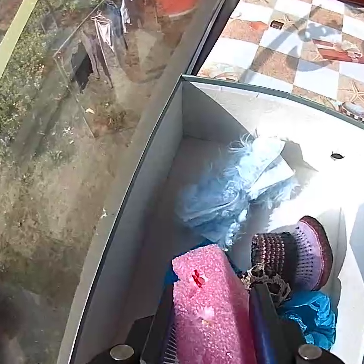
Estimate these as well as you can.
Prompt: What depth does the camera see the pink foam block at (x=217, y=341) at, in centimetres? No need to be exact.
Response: About 8 centimetres.

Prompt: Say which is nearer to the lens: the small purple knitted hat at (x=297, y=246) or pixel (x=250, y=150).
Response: The small purple knitted hat at (x=297, y=246).

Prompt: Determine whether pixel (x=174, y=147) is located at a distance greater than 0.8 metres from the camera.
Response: Nope.

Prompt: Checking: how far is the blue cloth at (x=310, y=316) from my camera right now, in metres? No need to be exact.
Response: About 0.23 metres.

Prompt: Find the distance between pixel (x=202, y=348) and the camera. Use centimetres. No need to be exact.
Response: About 8 centimetres.

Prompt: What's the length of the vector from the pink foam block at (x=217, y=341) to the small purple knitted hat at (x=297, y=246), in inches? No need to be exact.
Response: About 8 inches.

